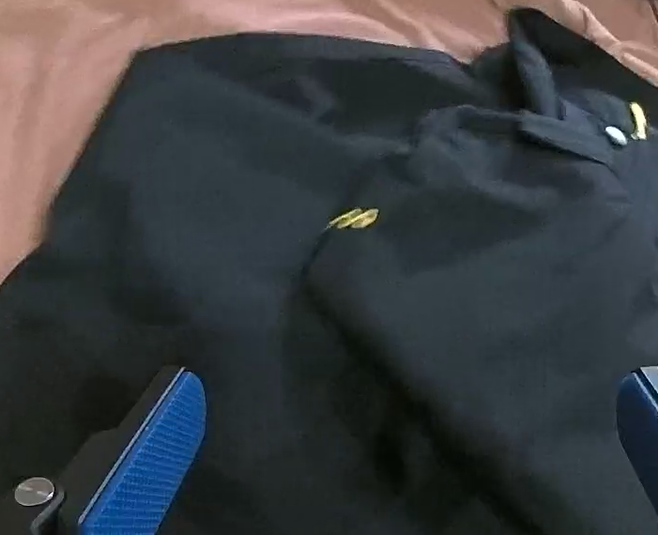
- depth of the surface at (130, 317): 22 centimetres
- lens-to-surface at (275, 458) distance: 21 centimetres
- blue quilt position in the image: not visible
